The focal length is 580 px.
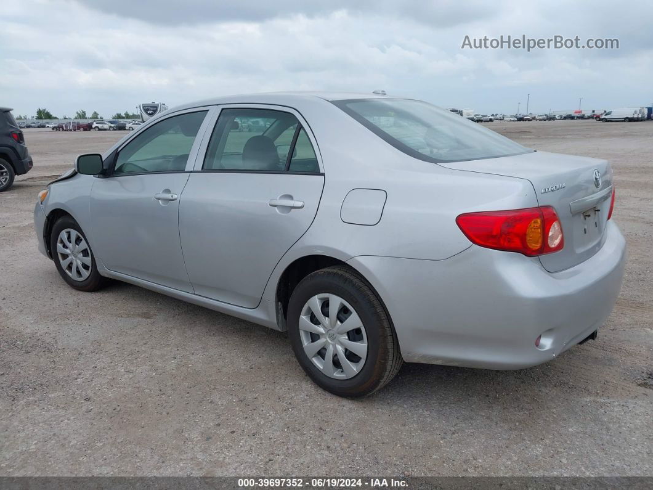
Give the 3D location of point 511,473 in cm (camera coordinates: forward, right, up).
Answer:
(249, 79, -98)

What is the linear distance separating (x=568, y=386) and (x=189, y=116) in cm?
292

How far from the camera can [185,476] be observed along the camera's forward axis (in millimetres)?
2510

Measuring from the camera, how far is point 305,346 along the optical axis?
3.19m

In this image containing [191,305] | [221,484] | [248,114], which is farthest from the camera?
[191,305]

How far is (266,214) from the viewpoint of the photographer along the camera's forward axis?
3256 mm

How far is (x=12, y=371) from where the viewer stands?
3.52 m

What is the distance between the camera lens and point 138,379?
3.39 m

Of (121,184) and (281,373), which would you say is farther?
(121,184)

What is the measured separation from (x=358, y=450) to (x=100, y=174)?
118 inches

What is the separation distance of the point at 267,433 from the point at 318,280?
793 millimetres

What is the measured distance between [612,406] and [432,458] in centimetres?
108

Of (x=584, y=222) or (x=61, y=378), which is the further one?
(x=61, y=378)

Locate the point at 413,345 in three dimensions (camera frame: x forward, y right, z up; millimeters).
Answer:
(2801, 416, -483)

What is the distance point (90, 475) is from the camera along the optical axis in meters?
2.52

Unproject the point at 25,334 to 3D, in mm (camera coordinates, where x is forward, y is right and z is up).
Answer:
(4082, -2109, -630)

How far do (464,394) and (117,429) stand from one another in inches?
71.5

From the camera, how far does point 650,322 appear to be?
161 inches

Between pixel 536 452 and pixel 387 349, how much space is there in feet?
2.65

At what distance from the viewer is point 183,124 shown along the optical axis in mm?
4012

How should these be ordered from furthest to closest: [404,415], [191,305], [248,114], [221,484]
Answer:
[191,305], [248,114], [404,415], [221,484]

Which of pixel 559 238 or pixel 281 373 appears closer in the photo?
pixel 559 238

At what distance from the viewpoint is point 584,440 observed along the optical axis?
2711 millimetres
